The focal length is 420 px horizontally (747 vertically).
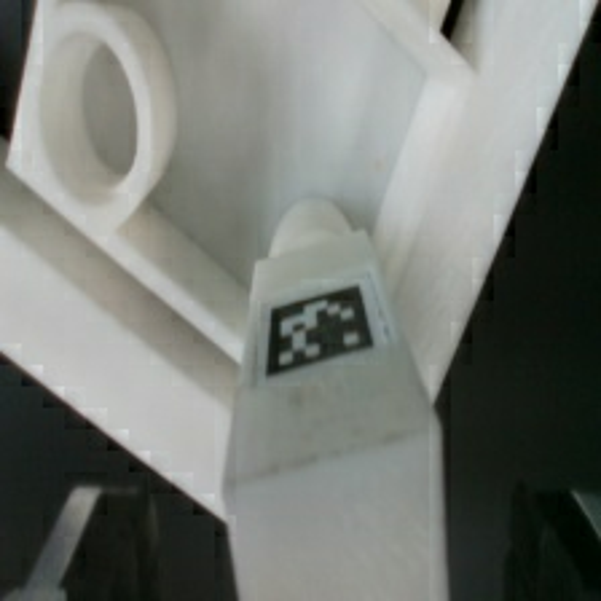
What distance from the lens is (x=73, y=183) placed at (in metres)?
0.11

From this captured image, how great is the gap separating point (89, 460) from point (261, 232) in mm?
82

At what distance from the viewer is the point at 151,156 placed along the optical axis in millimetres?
108

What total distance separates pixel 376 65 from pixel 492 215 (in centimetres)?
4.2

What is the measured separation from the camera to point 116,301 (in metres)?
0.12

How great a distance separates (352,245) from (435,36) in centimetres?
3.6

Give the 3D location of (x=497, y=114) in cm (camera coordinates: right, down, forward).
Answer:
(5.0, -2.6, 10.9)

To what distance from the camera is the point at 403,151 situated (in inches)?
5.21

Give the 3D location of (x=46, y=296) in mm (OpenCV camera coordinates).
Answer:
(-71, 0, 118)

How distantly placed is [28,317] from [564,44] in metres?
0.15

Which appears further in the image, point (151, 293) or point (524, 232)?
point (524, 232)

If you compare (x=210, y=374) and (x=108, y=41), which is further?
(x=210, y=374)

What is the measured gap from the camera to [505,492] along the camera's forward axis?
6.49 inches

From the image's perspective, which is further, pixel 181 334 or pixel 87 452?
pixel 87 452

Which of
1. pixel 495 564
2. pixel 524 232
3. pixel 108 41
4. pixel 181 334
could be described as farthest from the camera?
pixel 495 564

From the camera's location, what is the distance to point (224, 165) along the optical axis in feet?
0.44

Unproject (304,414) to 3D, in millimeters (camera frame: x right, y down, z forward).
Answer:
(0, 10, 64)

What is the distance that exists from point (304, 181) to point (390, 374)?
0.247 ft

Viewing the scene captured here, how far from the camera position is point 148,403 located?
124 millimetres

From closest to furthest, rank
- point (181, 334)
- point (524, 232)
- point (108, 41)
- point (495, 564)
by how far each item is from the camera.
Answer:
point (108, 41) < point (181, 334) < point (524, 232) < point (495, 564)

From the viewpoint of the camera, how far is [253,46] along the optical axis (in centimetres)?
12.7

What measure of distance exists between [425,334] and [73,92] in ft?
0.35

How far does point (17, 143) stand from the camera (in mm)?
107
